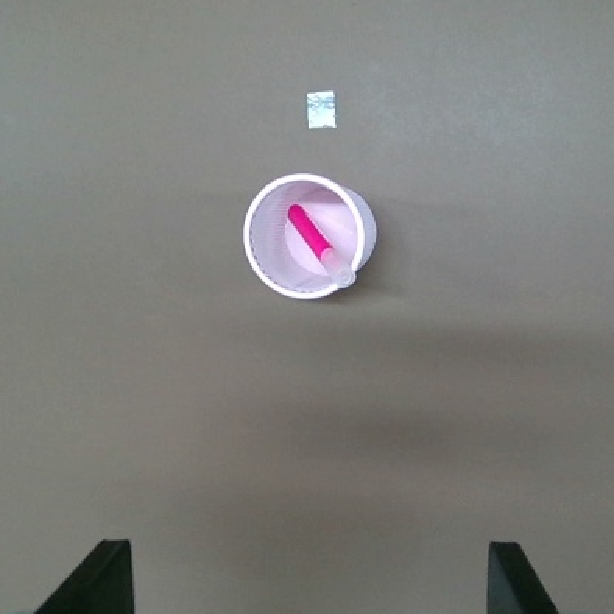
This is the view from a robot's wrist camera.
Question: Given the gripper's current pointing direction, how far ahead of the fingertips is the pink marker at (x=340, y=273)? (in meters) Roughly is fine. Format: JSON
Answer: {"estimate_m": 0.26}

